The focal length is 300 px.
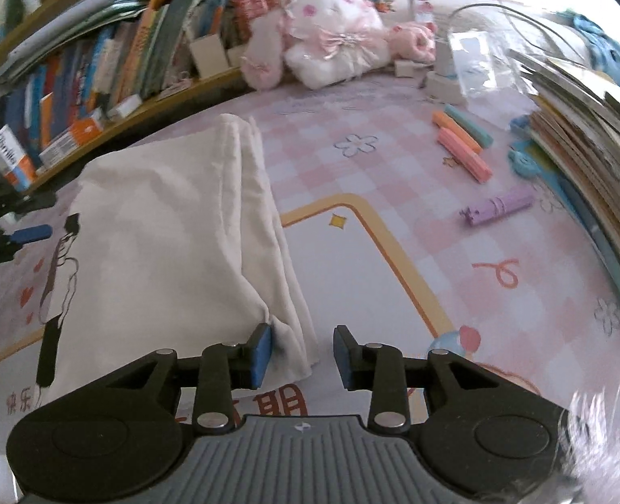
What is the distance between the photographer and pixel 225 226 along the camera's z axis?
0.171 m

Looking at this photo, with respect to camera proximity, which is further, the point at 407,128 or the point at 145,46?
the point at 145,46

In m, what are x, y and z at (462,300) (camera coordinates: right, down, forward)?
(0.096, 0.030, 0.171)

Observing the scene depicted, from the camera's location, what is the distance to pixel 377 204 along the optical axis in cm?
23.2

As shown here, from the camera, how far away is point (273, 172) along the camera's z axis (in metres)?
0.283

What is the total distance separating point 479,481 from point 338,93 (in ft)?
1.387

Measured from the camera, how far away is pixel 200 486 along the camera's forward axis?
3.7 centimetres

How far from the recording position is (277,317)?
147mm

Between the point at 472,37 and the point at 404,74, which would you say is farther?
the point at 404,74

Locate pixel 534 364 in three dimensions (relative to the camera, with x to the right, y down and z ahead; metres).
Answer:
(0.135, 0.066, 0.134)

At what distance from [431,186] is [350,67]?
237 mm

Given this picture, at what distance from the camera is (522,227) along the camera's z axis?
0.192 m

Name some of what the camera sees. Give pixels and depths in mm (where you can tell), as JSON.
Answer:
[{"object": "shirt", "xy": [169, 241]}, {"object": "shelf", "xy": [88, 85], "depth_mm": 379}]

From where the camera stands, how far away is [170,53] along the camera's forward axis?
409 millimetres

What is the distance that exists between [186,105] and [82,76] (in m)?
0.227

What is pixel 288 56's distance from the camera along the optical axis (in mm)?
357

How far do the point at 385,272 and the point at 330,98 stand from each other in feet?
0.913
